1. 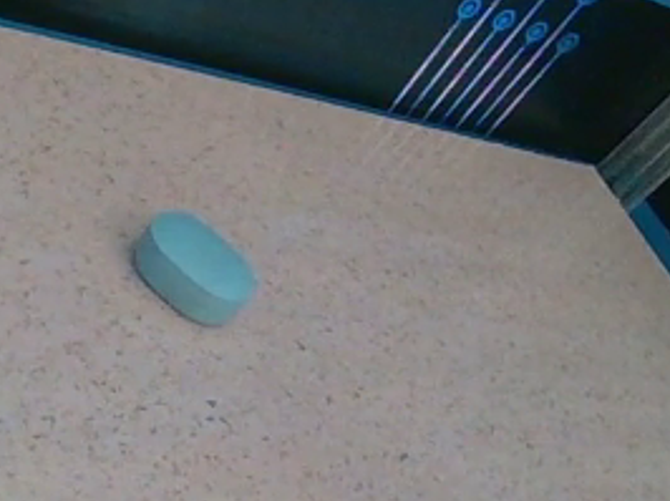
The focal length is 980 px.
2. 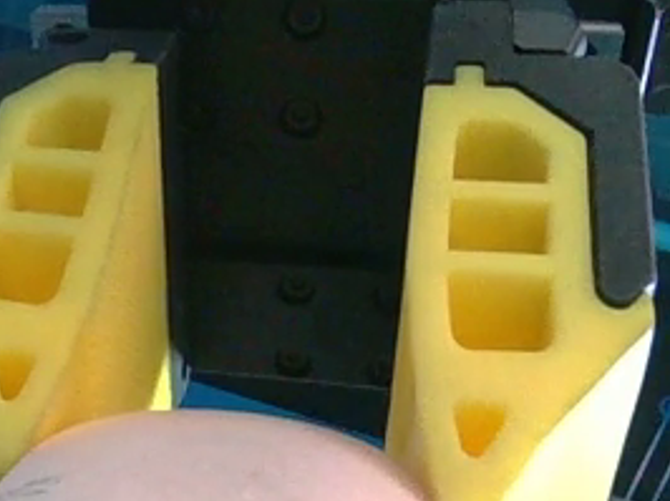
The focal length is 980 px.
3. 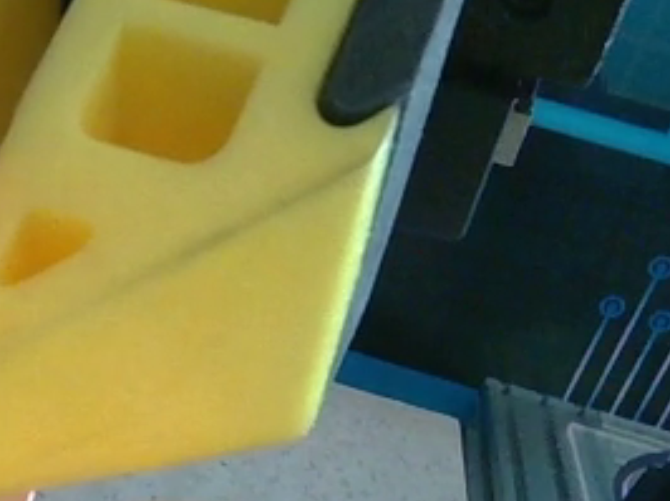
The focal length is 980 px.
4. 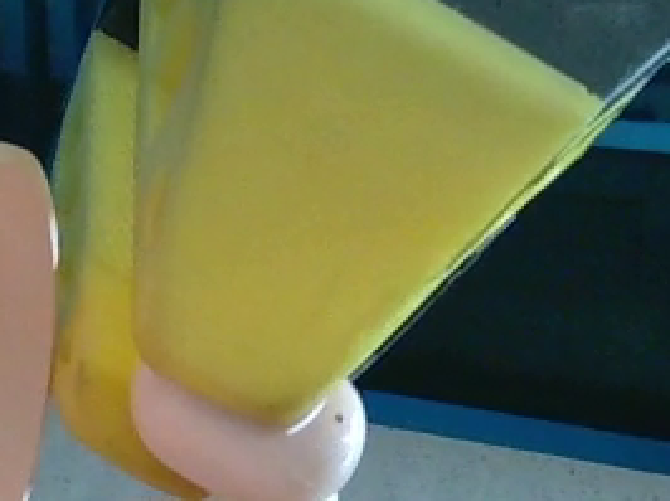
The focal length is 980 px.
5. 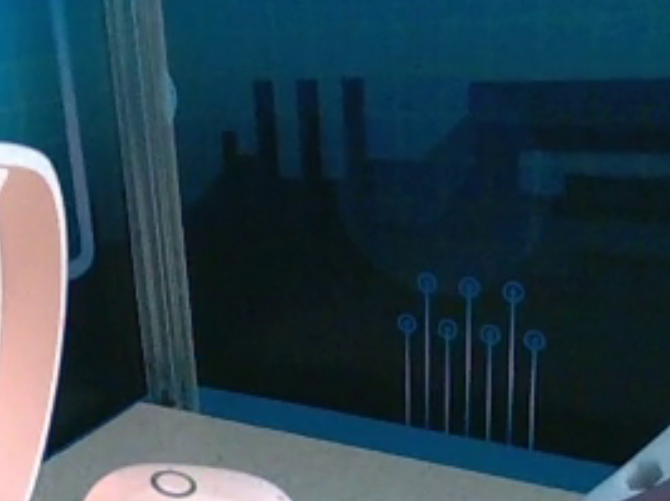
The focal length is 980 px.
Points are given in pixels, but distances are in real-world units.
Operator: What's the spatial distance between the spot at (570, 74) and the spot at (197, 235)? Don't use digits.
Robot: Fifteen inches.
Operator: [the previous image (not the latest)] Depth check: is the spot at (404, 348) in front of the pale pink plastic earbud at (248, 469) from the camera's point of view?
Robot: No.
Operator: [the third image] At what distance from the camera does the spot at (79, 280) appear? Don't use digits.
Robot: Two inches.
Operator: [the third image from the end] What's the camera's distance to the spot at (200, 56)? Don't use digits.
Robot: Three inches.
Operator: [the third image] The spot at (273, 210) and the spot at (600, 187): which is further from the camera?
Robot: The spot at (600, 187).
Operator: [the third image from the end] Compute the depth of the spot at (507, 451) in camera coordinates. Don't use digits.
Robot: Twenty-seven inches.
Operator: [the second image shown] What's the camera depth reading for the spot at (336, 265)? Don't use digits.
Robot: Six inches.
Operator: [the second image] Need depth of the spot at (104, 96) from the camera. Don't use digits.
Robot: Five inches.
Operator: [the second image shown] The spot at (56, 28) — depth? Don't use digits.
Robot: Six inches.
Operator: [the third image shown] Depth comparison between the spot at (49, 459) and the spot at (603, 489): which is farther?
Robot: The spot at (603, 489).
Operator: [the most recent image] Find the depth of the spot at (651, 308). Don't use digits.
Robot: Thirty inches.
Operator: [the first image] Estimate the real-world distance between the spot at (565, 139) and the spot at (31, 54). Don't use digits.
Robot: Twenty inches.
